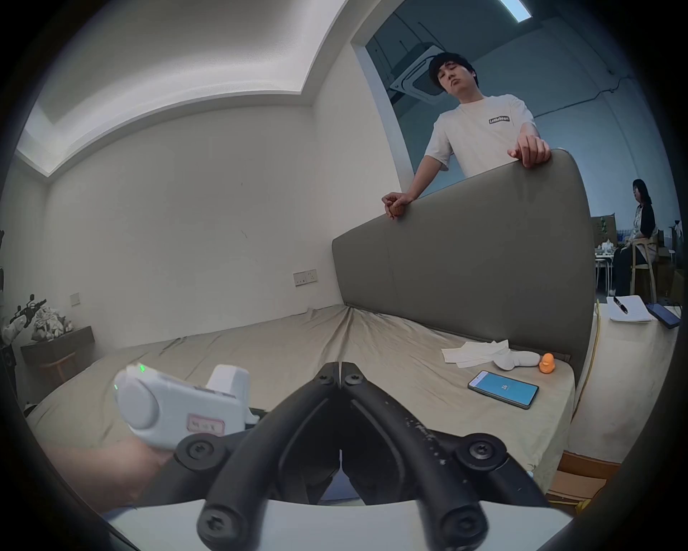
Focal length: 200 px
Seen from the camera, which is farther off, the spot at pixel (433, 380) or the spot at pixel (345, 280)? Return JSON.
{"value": "spot at pixel (345, 280)"}
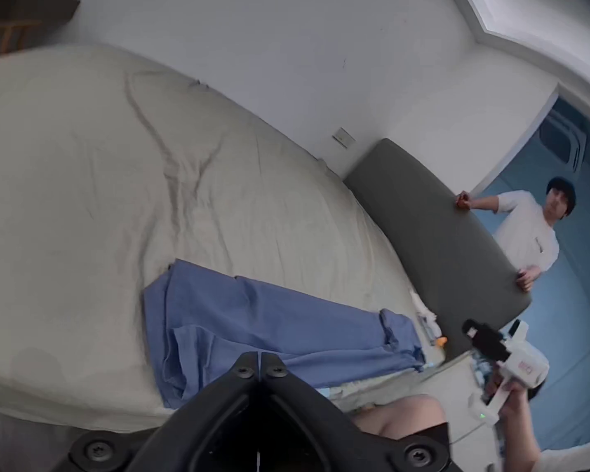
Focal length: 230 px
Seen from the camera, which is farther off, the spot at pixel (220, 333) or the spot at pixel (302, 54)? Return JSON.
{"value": "spot at pixel (302, 54)"}
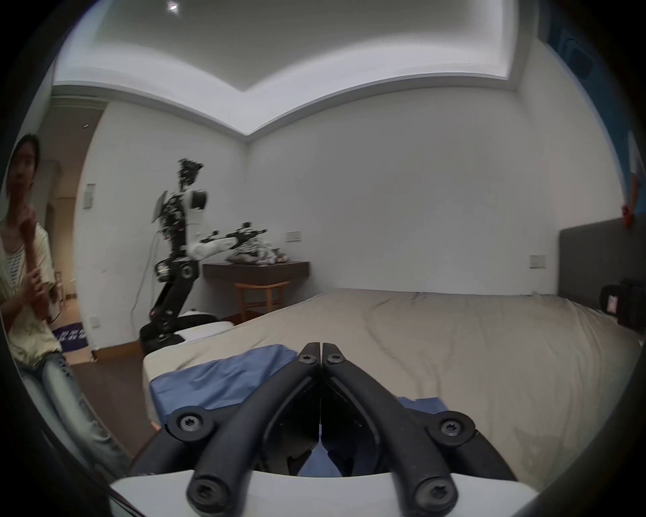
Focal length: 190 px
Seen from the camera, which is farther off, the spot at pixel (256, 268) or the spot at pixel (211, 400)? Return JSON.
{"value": "spot at pixel (256, 268)"}
